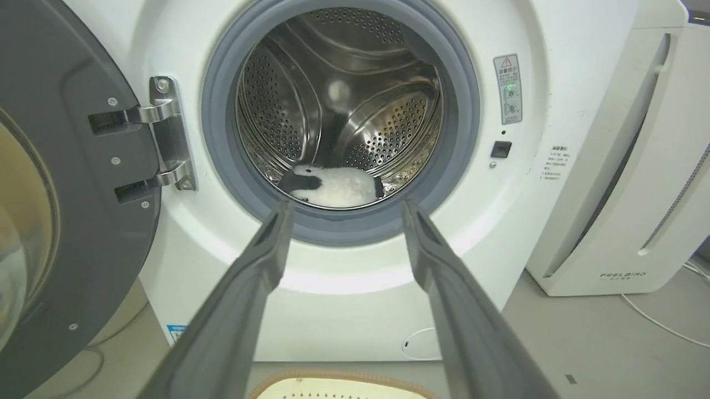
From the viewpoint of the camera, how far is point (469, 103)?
1.061ft

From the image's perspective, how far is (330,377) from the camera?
1.347 feet

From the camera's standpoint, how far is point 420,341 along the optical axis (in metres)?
0.523

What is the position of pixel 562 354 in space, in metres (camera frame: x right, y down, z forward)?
(0.497, 0.381, 0.615)

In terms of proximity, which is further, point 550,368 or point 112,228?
point 550,368

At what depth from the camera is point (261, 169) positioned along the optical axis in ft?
1.504

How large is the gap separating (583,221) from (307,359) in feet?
2.372

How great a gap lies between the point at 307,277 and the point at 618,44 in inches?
19.87

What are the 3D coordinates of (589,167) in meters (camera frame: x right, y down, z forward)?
(0.564, -0.060, 0.625)

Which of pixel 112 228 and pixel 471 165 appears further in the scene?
pixel 471 165

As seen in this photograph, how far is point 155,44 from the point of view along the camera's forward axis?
282 mm

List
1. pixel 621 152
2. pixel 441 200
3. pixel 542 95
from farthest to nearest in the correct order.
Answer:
1. pixel 621 152
2. pixel 441 200
3. pixel 542 95

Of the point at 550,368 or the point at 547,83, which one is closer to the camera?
the point at 547,83

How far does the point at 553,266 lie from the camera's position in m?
0.744

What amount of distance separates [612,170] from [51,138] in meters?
0.916

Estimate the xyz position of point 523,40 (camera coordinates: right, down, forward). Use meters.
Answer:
(0.189, -0.169, 0.292)

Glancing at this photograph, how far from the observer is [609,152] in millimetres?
575

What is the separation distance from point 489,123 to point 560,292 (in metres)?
0.690

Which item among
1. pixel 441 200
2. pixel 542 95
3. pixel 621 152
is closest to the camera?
pixel 542 95

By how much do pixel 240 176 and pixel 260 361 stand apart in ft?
1.323

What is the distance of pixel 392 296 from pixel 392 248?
0.088 meters

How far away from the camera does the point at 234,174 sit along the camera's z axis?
35.9cm

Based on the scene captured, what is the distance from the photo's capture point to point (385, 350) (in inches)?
21.06
